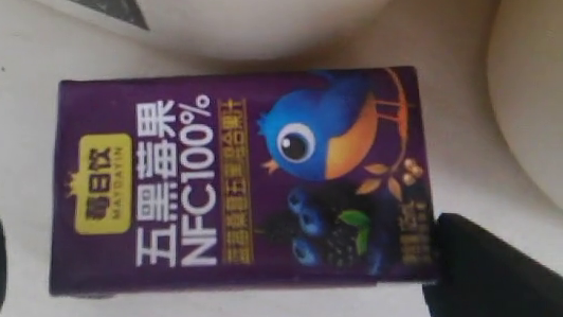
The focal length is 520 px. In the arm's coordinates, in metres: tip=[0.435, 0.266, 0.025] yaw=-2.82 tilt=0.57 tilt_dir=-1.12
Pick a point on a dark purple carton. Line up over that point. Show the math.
Dark purple carton: pixel (234, 183)
Going straight down, the gripper lands at: (220, 247)
Gap right in the picture ≈ 0.003 m
Gap up in the picture ≈ 0.014 m
Picture right, in the arm's axes = (cos(yaw), sin(yaw)) = (cos(-2.82), sin(-2.82)) = (-0.949, -0.316)
Picture up, in the arm's axes = (-sin(yaw), cos(yaw)) = (0.316, -0.949)
Move = gap right * picture right + gap up * picture up = 0.003 * (-0.949, -0.316) + 0.014 * (0.316, -0.949) = (0.002, -0.014) m
New position = tip + move = (0.435, 0.266) + (0.002, -0.014) = (0.437, 0.252) m
Length of the move = sqrt(0.002^2 + (-0.014)^2) = 0.014 m
Already lined up (within 0.02 m)? 0.014 < 0.02, so yes
